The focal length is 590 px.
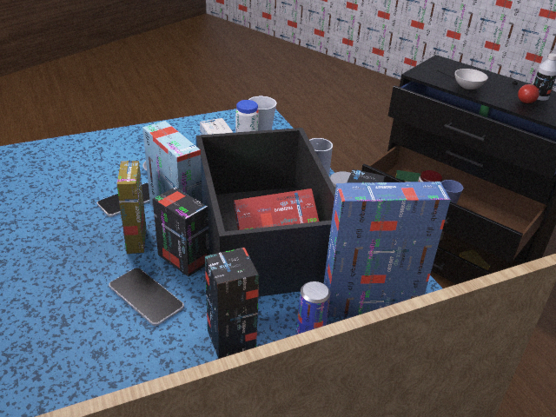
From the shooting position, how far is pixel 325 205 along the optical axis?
1.262 m

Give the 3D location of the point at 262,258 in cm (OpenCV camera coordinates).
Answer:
(-2.9, 9.7, 113.5)

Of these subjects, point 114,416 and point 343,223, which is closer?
point 114,416

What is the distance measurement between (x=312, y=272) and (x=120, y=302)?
0.388 meters

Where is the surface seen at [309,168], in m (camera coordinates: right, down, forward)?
(0.073, -0.093, 1.355)

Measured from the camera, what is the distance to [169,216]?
117.6cm

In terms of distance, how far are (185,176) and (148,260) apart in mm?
199

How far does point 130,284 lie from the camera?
3.919 ft

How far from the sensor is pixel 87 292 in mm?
1182

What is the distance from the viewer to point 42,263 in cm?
124.4

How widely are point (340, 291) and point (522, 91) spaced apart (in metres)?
1.333

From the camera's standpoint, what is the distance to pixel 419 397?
999 mm

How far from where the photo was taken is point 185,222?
1.146 metres

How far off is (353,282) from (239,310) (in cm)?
23.5

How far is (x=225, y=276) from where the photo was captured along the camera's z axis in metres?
0.964

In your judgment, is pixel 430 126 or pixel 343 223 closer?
pixel 343 223

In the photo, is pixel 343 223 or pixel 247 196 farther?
pixel 247 196
